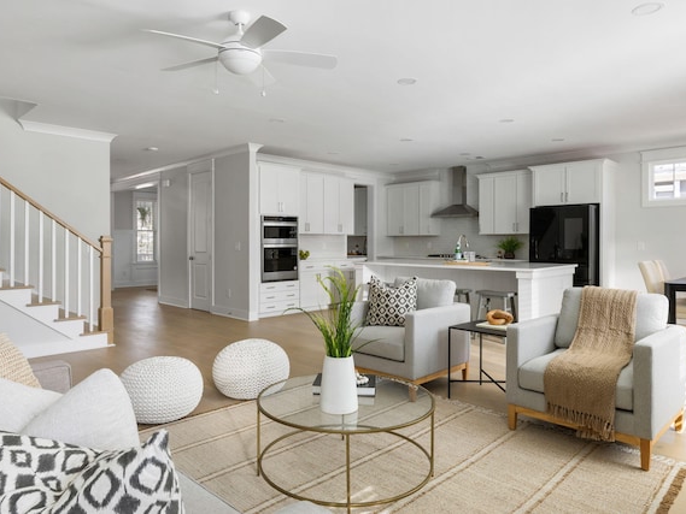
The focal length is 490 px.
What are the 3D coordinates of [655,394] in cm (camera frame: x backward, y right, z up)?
(-247, 156, -69)

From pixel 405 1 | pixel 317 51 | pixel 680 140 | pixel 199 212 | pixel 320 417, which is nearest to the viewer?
pixel 320 417

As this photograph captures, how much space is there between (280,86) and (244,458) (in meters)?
3.09

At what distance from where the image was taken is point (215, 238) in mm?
7704

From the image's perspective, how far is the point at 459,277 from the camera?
636 cm

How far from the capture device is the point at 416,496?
7.27 ft

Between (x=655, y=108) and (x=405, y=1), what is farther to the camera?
(x=655, y=108)

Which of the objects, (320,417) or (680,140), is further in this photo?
(680,140)

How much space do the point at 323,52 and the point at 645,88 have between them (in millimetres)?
2980

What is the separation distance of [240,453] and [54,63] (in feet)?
10.7

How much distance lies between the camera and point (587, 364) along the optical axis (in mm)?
2790

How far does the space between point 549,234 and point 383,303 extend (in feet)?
14.2

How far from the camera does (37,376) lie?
210cm

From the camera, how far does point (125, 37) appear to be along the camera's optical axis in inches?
129

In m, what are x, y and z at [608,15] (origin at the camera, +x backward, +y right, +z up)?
(-3.02, 1.62, 1.48)

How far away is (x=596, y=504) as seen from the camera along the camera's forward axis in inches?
84.7

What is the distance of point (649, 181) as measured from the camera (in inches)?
275

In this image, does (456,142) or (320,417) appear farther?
(456,142)

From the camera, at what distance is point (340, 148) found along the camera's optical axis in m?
7.15

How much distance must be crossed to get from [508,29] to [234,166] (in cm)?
487

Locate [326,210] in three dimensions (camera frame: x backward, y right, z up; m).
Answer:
(-8.36, -0.29, 0.81)

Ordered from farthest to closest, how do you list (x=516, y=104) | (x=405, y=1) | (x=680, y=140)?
(x=680, y=140) > (x=516, y=104) > (x=405, y=1)

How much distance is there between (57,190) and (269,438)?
461cm
